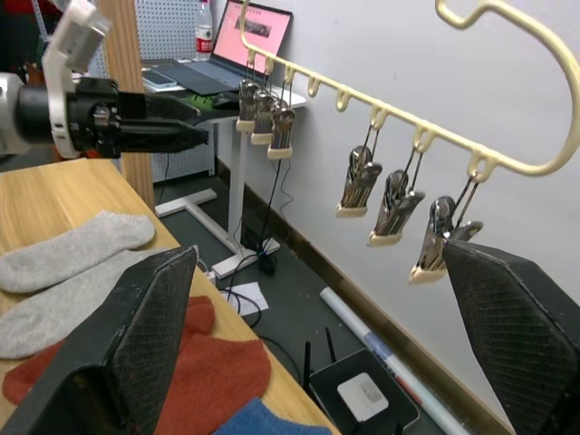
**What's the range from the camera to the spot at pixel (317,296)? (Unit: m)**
About 1.232 m

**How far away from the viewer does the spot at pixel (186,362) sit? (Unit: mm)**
About 315 mm

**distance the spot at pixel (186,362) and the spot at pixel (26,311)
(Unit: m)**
About 0.167 m

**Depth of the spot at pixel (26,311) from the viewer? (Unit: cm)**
About 33.7 cm

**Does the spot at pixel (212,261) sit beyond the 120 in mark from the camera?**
No

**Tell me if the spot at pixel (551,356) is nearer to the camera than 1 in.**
No

